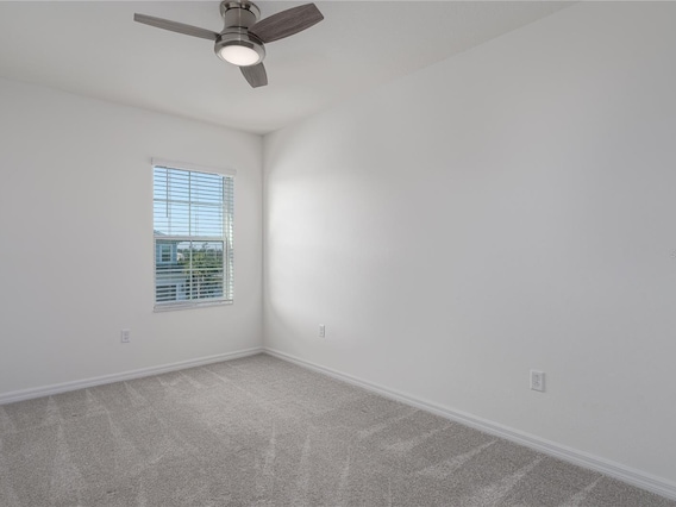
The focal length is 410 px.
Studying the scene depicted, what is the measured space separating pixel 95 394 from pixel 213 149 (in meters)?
2.57

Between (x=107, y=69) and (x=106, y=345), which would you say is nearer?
(x=107, y=69)

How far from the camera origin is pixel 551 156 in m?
2.39

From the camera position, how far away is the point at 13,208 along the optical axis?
316 centimetres

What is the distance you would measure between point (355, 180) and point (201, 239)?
5.92 feet

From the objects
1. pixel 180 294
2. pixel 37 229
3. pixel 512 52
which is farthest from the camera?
pixel 180 294

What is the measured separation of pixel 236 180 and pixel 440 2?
114 inches

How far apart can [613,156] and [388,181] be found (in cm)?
156

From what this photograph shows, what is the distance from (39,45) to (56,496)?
270cm

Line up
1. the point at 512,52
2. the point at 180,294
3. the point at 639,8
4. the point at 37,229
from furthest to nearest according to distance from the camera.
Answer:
1. the point at 180,294
2. the point at 37,229
3. the point at 512,52
4. the point at 639,8

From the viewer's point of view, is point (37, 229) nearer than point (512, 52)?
No

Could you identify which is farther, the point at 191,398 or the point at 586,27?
the point at 191,398

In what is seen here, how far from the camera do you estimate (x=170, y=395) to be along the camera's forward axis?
3335 millimetres

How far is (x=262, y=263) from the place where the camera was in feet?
15.6

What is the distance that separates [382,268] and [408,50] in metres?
1.62

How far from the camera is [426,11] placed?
7.63 feet

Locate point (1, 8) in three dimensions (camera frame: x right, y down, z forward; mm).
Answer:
(-1880, -1366, 2247)

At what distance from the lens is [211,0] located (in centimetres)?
219

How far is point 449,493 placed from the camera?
202 cm

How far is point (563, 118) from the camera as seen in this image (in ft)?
7.69

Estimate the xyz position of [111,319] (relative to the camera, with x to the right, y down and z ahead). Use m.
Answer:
(-2.06, 0.60, 3.66)

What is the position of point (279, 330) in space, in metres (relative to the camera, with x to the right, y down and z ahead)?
(-0.66, 0.86, 4.53)

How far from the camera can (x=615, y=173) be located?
7.08ft
